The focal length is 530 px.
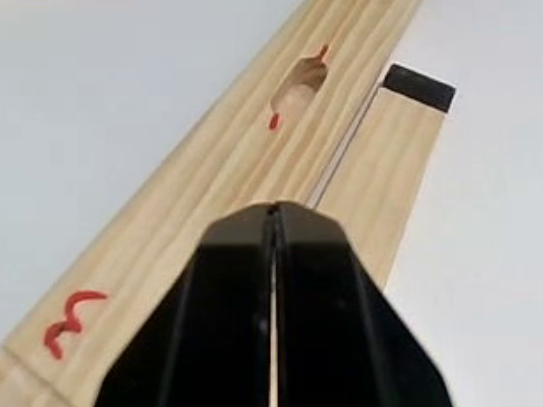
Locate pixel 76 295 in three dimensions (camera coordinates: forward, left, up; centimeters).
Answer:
(11.1, 4.0, -1.9)

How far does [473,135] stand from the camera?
0.630 feet

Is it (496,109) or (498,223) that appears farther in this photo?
(496,109)

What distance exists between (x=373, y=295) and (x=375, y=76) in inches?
4.54

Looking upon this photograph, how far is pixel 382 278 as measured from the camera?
13.6 centimetres

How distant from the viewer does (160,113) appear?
17.2 centimetres

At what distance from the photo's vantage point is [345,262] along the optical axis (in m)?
0.078

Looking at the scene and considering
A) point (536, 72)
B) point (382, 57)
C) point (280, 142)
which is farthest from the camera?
point (536, 72)

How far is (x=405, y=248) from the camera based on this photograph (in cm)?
15.9

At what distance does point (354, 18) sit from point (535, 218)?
0.091m

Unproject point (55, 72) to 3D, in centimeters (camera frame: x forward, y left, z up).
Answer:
(17.6, 7.2, 4.4)

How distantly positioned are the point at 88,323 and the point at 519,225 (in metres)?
0.133

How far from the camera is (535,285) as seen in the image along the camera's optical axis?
159 mm

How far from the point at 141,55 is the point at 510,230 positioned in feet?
0.452

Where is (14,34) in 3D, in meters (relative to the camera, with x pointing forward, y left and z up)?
(0.183, 0.089, 0.059)

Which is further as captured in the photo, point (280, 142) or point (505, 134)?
point (505, 134)

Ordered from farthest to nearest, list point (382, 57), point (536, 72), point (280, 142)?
point (536, 72) → point (382, 57) → point (280, 142)

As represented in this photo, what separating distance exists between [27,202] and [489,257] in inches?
5.28

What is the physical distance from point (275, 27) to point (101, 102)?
78 millimetres

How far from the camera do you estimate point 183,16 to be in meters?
0.204

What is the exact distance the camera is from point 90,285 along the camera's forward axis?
0.112m

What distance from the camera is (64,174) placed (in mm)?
152

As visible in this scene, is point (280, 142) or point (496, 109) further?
point (496, 109)
